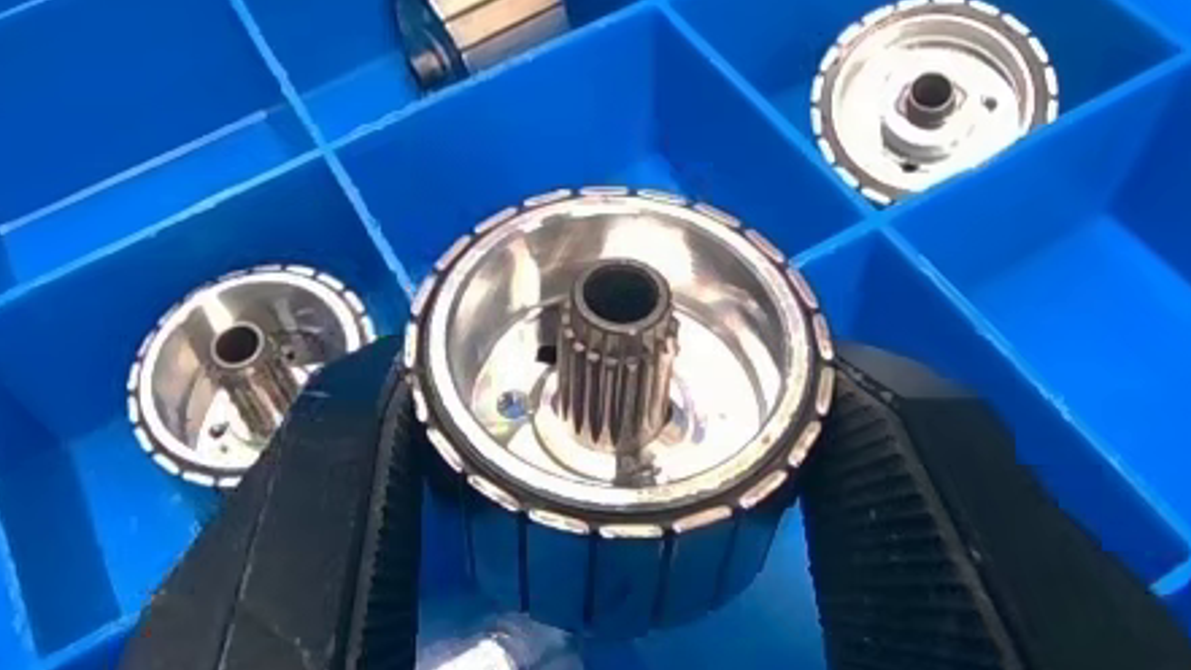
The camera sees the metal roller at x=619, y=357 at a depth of 82mm.
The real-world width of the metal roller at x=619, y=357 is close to 34mm.
